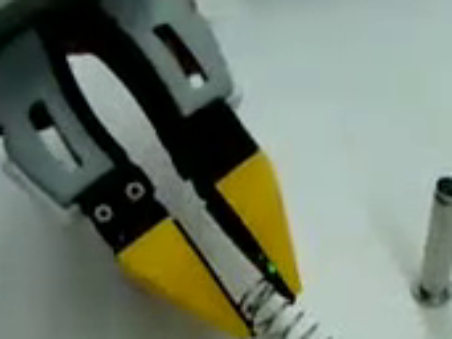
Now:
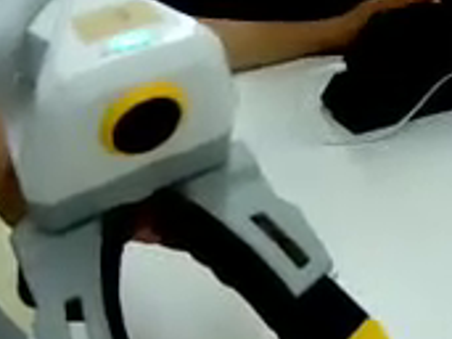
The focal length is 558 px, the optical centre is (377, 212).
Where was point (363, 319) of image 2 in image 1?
moved
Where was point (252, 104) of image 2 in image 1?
out of view
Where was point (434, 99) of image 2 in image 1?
out of view
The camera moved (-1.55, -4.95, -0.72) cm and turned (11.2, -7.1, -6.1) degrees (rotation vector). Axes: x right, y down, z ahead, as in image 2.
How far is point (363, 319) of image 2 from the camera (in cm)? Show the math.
In image 1: it moved, so can't triangulate
Depth ≈ 19.5 cm
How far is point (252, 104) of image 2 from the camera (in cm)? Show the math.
In image 1: out of view, so can't triangulate
Depth ≈ 54.7 cm
